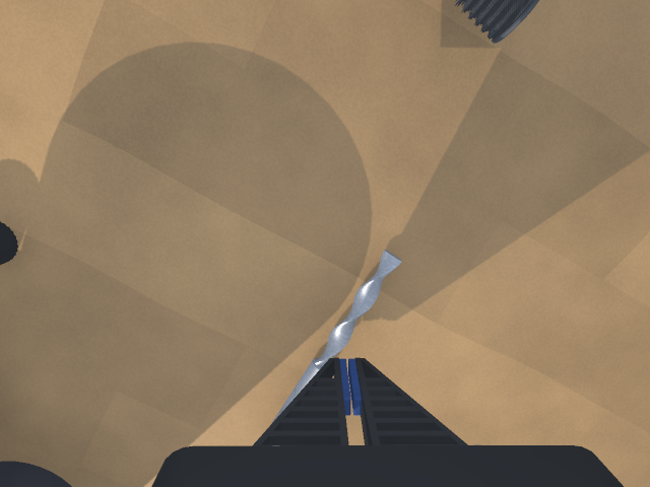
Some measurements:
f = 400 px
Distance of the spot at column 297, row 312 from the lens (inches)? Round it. 6 in, roughly.
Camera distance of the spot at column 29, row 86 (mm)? Its depth is about 124 mm.
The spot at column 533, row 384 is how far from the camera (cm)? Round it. Looks like 16 cm.
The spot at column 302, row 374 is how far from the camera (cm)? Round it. 15 cm from the camera.
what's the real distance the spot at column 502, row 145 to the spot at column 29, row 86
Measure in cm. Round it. About 15 cm.
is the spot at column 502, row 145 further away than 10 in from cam no
